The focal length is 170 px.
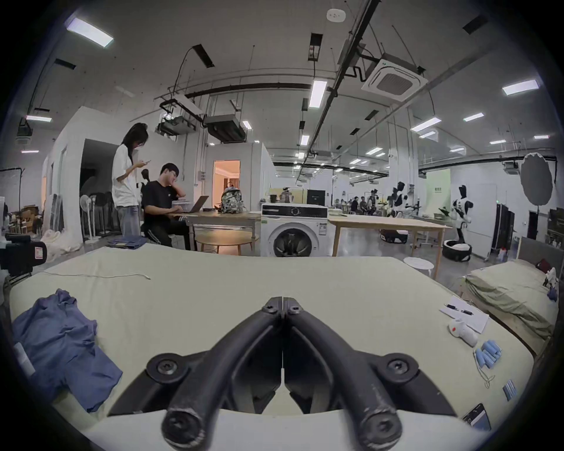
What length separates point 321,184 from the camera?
25.554ft

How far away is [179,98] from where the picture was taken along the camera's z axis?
2.780 m

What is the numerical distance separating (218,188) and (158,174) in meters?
2.654

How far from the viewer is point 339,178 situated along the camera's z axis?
299.78 inches

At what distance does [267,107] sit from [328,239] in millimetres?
7290

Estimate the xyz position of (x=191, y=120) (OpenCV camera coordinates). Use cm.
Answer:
(-330.3, -385.9, 477.0)

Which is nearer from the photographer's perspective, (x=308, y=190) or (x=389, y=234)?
(x=389, y=234)

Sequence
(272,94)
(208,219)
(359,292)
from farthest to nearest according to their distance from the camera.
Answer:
(272,94), (208,219), (359,292)

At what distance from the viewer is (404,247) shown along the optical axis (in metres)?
3.426

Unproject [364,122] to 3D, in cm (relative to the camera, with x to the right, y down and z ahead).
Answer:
(414.0, -519.0, 669.8)

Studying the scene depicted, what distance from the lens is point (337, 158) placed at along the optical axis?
25.477 ft

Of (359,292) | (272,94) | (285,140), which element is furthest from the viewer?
(285,140)

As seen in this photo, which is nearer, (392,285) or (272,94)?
(392,285)

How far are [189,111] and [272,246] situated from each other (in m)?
5.086

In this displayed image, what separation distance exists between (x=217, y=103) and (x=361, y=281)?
7.682m

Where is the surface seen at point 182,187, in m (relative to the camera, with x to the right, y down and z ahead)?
(-3.766, -1.457, 5.519)

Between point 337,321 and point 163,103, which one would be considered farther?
point 163,103

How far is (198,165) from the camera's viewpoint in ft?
18.583

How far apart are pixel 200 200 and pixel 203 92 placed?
3684 mm

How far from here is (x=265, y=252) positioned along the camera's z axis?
1518mm

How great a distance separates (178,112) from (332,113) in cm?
634.8

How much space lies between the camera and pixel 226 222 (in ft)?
5.197

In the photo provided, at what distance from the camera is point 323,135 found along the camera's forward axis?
772.0 cm
